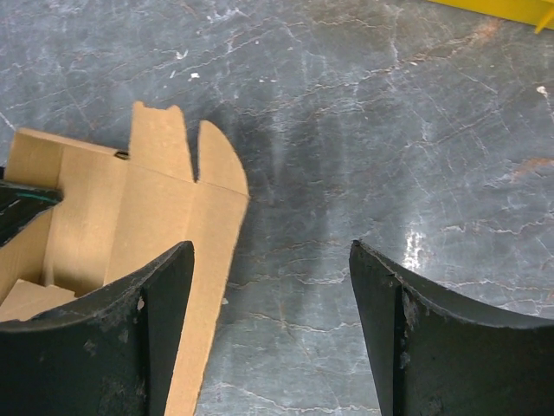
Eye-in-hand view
which way from the yellow tray located at 541,19 is the gripper in the image, left or right?
Answer:
left
To bring the plain brown cardboard box located at 124,211 to the yellow tray located at 541,19, should the robot move it toward the left or the right side of the image?
Answer:
right
Which direction in the image, down or up, should the yellow tray located at 541,19 be moved toward the plain brown cardboard box located at 124,211?
Answer:
down
